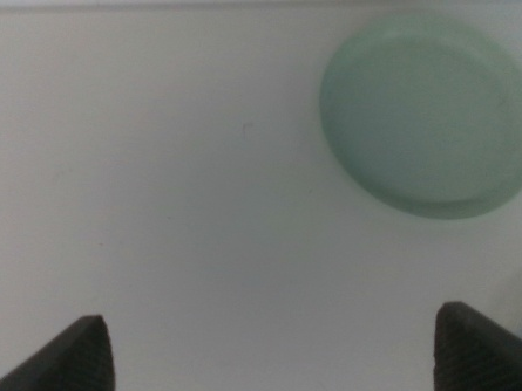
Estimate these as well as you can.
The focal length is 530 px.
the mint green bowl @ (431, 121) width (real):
19.2 cm
